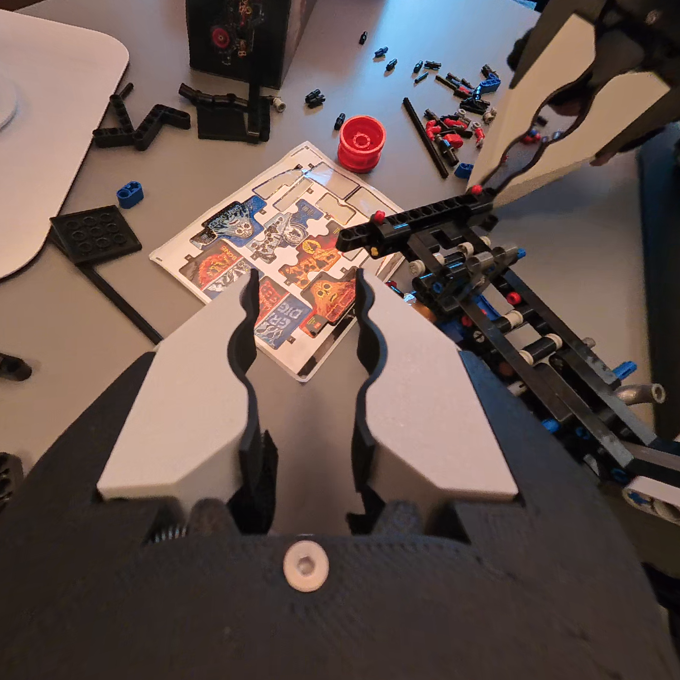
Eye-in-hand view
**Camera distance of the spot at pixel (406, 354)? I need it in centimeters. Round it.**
9 centimeters

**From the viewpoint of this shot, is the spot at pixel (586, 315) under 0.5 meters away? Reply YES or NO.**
YES

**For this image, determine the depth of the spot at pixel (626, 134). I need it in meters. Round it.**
0.20 meters

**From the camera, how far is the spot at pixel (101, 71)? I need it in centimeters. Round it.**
22 centimeters

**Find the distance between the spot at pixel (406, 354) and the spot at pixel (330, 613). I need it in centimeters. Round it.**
6 centimeters

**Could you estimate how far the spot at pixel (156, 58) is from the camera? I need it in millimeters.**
247 millimeters

